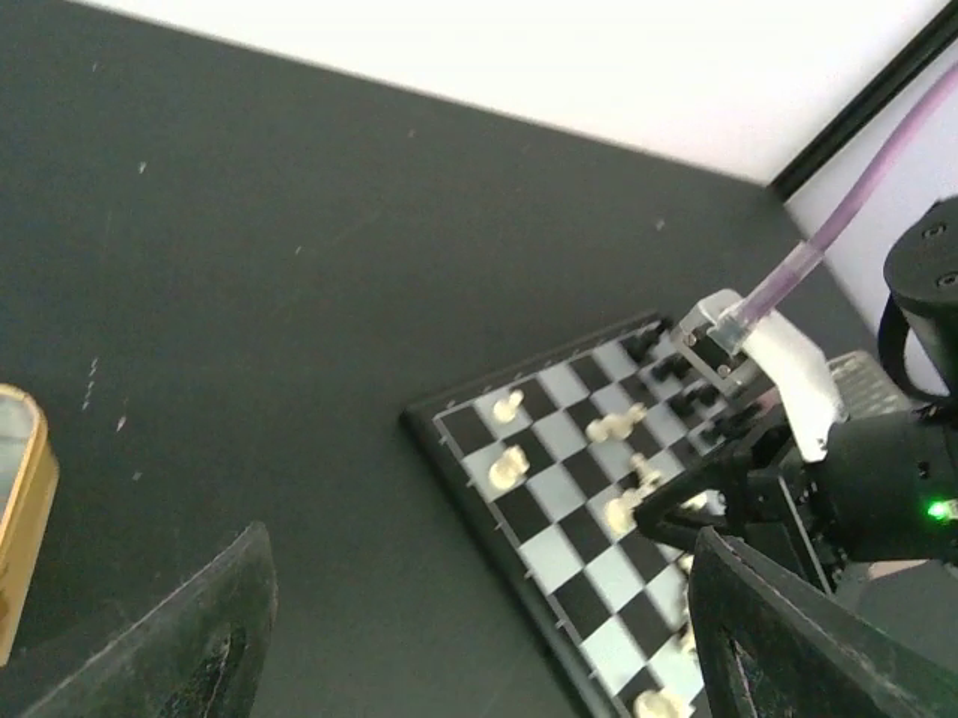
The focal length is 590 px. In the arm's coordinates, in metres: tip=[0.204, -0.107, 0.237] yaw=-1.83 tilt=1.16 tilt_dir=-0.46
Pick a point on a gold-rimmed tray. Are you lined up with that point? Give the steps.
Gold-rimmed tray: pixel (18, 500)
Going straight down, the gripper lands: below the picture
Gap right in the picture ≈ -0.121 m
Gap up in the picture ≈ 0.064 m
Picture right, in the arm's axes = (cos(yaw), sin(yaw)) = (cos(-1.83), sin(-1.83)) = (-0.256, -0.967)
Picture up, in the arm's axes = (-sin(yaw), cos(yaw)) = (0.967, -0.256)
Move = gap right * picture right + gap up * picture up = -0.121 * (-0.256, -0.967) + 0.064 * (0.967, -0.256) = (0.093, 0.101) m
Goal = tip + move = (0.204, -0.107) + (0.093, 0.101) = (0.297, -0.006) m
Length of the move = sqrt(0.093^2 + 0.101^2) = 0.137 m
Lined up (within 0.02 m)? 0.137 >= 0.02, so no
